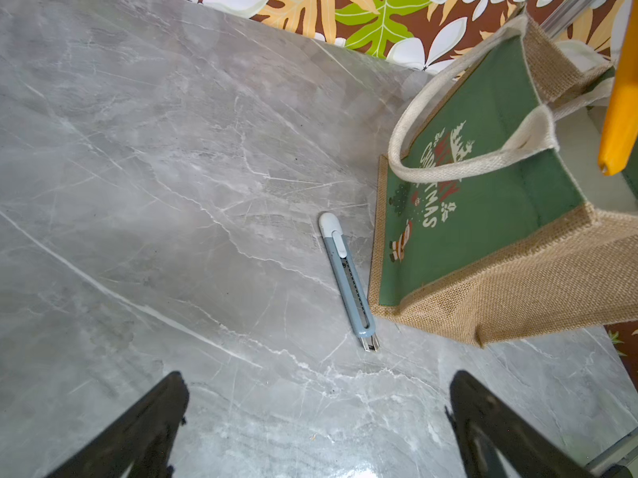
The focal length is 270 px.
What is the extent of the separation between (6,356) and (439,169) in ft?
1.194

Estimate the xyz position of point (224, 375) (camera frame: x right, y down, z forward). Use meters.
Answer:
(-0.087, 0.117, 0.247)

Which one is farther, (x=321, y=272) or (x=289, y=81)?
(x=289, y=81)

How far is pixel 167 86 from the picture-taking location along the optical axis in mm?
339

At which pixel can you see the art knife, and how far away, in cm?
(347, 281), 32.0 cm

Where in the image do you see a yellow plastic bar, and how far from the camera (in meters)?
[631, 91], 0.149 meters

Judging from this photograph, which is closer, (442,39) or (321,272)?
(321,272)

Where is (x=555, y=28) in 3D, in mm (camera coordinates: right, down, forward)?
(532, -443, 601)

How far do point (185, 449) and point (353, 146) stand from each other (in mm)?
403

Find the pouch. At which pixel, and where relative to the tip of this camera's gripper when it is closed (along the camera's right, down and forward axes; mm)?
(474, 232), offset (129, -55, 127)

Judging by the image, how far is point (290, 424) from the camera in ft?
0.829

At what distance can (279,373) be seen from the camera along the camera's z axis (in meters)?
0.266

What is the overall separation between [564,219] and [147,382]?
0.315m

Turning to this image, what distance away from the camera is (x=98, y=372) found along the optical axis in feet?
0.703

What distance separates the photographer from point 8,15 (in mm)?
295

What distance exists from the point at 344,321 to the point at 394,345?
0.228 ft

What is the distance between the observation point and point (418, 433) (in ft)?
0.977

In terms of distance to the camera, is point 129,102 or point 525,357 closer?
point 129,102

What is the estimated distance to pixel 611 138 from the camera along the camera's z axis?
0.159m

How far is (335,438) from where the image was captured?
26.3 cm
